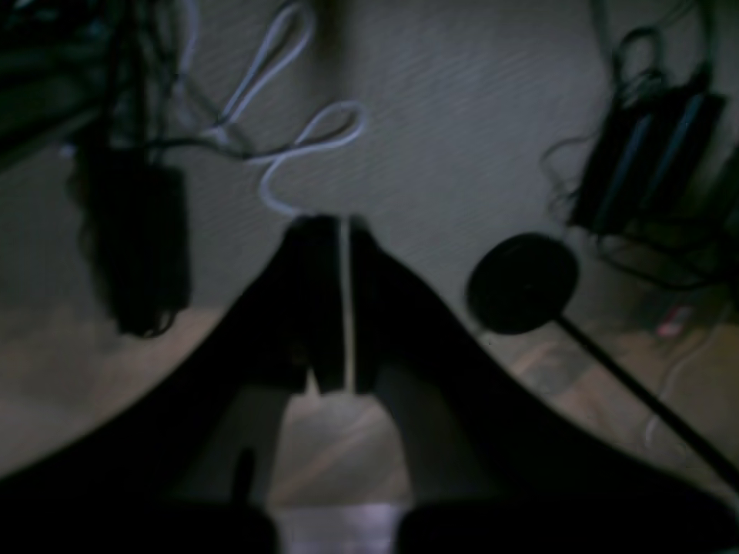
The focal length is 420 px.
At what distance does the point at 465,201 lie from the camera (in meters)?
0.693

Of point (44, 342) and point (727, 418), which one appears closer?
point (44, 342)

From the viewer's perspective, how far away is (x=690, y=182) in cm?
78.8

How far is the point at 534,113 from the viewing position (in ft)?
2.111

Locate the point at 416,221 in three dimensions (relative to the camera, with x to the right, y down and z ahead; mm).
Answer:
(74, -89, 689)

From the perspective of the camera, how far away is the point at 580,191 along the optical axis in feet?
2.416

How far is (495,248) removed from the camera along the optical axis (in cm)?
75.5

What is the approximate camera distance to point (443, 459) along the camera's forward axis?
68mm

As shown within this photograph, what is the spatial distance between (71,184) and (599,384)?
1.156 metres

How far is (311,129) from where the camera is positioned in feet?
1.880

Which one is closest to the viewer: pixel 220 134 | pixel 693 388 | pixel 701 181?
pixel 220 134

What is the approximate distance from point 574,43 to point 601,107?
4.46 inches

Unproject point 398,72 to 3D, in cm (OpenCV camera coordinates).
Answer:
(3.7, -27.2, 56.5)

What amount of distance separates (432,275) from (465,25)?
38.0 centimetres

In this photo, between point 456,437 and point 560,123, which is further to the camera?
point 560,123

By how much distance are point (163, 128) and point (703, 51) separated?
0.795 metres

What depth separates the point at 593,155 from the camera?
706 mm

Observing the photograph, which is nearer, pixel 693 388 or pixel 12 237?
pixel 12 237

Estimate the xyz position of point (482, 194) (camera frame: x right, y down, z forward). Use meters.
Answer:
(0.180, -0.133, 0.694)

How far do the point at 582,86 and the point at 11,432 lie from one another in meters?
1.105

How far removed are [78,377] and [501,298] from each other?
77.2cm

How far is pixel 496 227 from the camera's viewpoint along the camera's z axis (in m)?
0.734

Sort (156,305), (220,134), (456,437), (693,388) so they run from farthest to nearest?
(693,388)
(156,305)
(220,134)
(456,437)
